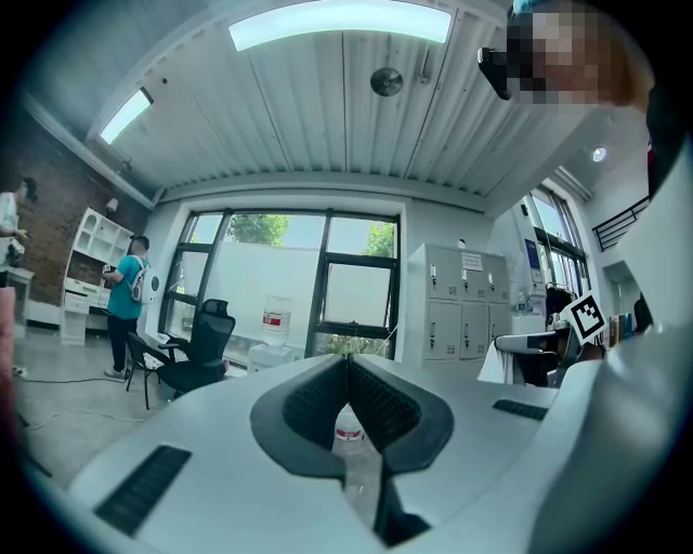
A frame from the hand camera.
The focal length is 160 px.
- I want to know how far the point at (278, 252) is from the camera.
- 7.5 feet.
- From this vantage point, how far off is the point at (238, 222)?
- 8.0 feet.
- How far is the point at (238, 222) from the point at (378, 200)?
- 7.6 feet.
- I'd like the distance from the camera to the point at (378, 200).
- 6.7 feet.
- I want to know how far the point at (409, 232) is from the camera.
- 6.3 feet.
- How long would a straight line from the point at (269, 186) to the point at (247, 242) be?
- 3.1 feet.
